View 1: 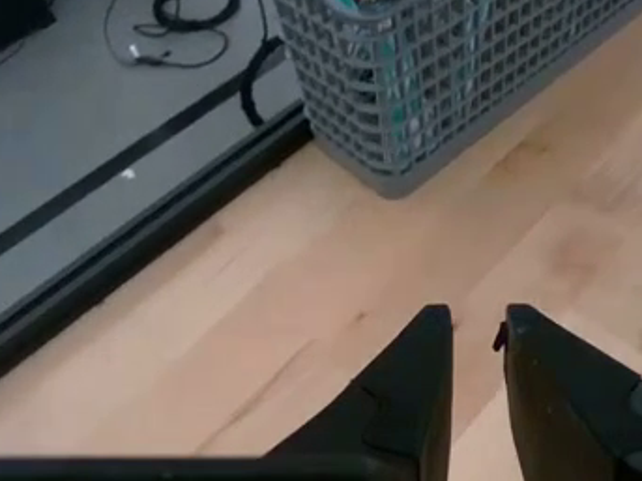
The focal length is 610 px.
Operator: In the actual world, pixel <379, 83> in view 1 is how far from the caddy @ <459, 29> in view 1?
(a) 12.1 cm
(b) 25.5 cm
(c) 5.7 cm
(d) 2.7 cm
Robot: (c)
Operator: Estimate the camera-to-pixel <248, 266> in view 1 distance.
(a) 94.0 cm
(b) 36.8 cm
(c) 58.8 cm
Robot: (b)
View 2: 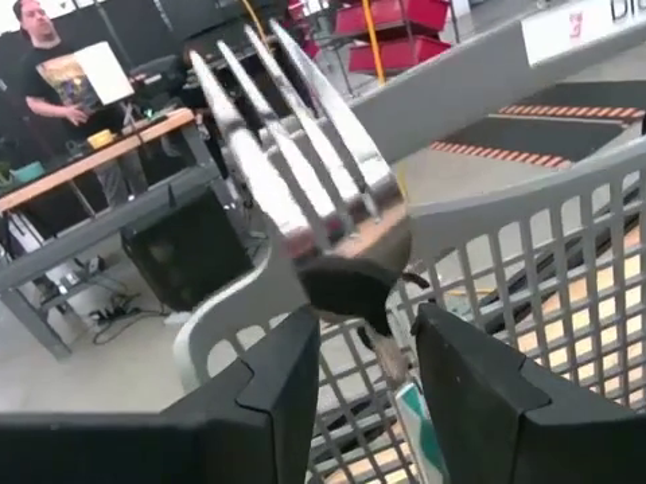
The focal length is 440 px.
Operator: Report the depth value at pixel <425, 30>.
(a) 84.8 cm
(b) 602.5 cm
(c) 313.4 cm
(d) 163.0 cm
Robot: (c)
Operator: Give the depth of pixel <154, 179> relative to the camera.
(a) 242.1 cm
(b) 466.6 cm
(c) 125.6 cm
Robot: (a)
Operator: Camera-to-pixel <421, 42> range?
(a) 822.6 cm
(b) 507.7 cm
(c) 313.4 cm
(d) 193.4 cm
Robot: (c)
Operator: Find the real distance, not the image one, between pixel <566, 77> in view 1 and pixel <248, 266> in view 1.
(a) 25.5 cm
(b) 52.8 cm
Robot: (a)
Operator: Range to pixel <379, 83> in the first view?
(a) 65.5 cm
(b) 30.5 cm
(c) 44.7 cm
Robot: (b)
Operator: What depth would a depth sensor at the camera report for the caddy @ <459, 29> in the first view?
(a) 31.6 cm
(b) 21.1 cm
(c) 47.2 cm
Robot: (a)
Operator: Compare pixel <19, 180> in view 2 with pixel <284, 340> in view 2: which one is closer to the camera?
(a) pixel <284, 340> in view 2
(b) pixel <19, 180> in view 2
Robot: (a)
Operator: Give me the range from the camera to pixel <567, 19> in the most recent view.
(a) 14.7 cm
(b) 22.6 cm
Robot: (a)
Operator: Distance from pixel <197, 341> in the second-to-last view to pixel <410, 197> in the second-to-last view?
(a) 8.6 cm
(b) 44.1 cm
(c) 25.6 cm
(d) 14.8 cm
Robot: (d)
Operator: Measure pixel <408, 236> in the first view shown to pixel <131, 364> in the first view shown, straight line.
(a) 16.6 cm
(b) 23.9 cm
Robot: (a)
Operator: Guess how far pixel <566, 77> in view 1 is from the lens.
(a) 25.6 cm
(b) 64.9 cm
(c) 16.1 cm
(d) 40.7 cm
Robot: (d)
